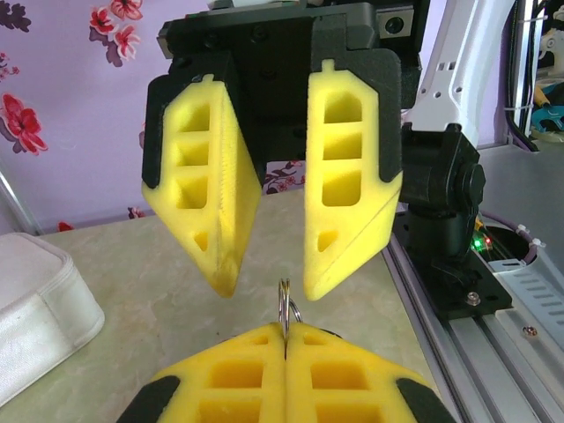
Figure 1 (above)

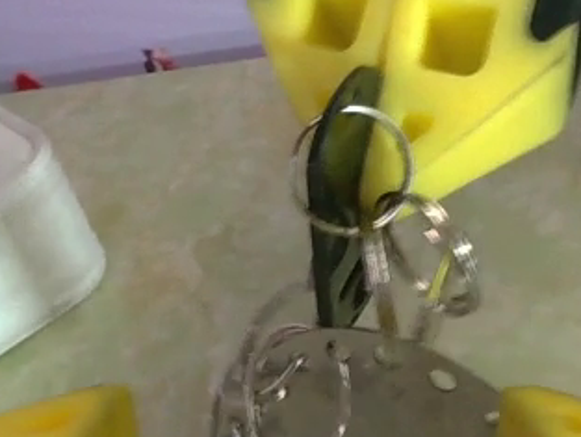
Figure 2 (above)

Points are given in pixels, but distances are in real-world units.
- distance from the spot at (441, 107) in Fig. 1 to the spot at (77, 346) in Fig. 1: 18.2 in
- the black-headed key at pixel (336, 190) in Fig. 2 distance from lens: 4.2 in
